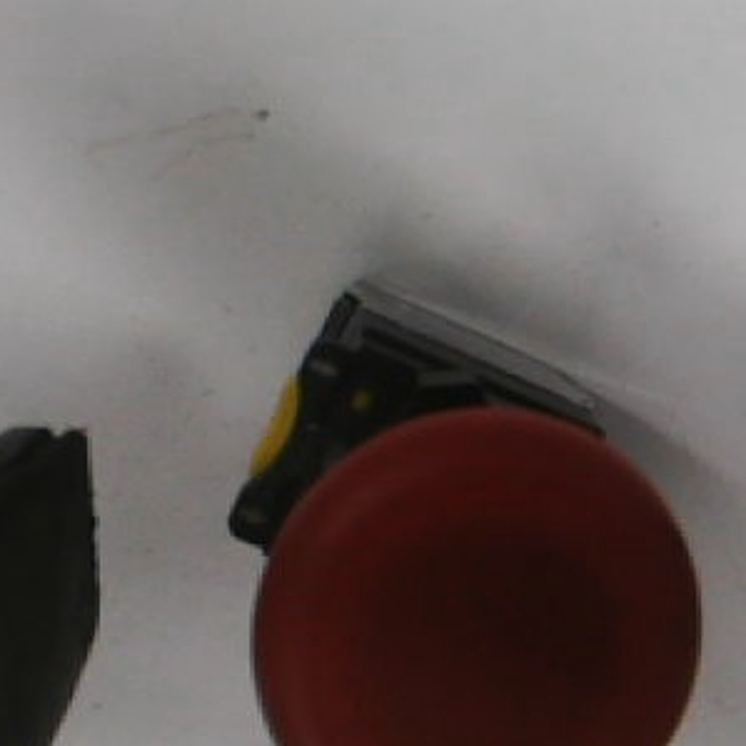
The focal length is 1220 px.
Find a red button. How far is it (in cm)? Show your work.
Position in the image: (477, 607)
Opposite edges: (255, 633), (697, 633)
Size in pixels = 697 - 255 = 442 px
Physical size ~ 3.8 cm
Depth = focal length * physical size / size in pixels = 1220 * 3.8 / 442 = 10.5 cm
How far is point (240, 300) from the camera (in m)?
0.173
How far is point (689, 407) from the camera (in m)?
0.183
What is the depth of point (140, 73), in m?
0.168
